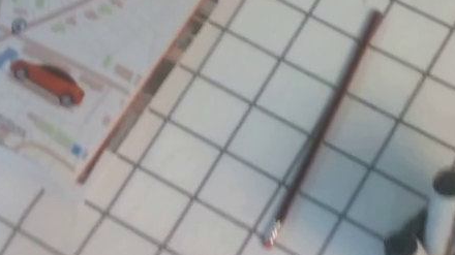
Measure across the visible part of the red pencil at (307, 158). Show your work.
Physical span ≈ 18.4 cm
Opposite edges: (266, 245), (378, 11)
Span in pixels = √((378 − 266)² + (245 − 11)²) = 259 px
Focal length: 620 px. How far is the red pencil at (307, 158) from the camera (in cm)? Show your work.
Depth = focal length × physical span / span in pixels = 620 × 18.4 / 259 = 44.0 cm
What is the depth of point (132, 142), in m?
0.447
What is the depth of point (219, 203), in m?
0.433
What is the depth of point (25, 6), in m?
0.452
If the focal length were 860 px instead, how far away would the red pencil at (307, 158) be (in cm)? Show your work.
Depth = focal length × physical span / span in pixels = 860 × 18.4 / 259 = 61.1 cm
